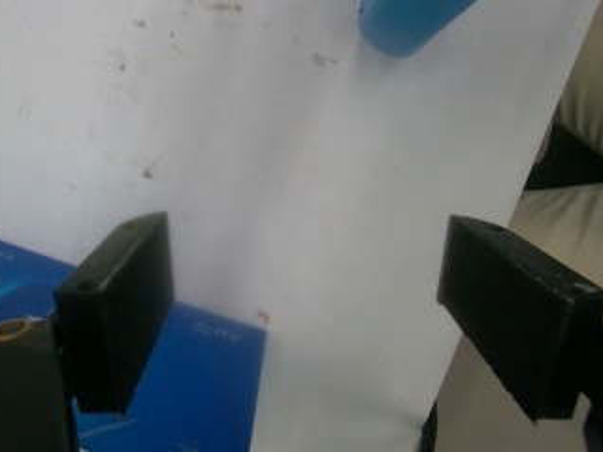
What is the distance between the camera and the surface at x=55, y=145, in cm? Leave out the unit.
28.1
So is the surface at x=259, y=328 further from the camera than 68 cm, would you say? Reply YES or NO.
NO.
The surface at x=558, y=193 vs the surface at x=585, y=21: how much deeper into the scene is the first, in cm? Leave out the unit.
20.1
distance camera the surface at x=225, y=204
Answer in cm. Leave out the unit.
29.2
Measure the surface at x=259, y=328 to the surface at x=332, y=161, straight line. Answer in cm. Leave out the unit.
13.5
is the surface at x=353, y=193 further away than 40 cm from cam
Reply YES or NO.
NO.
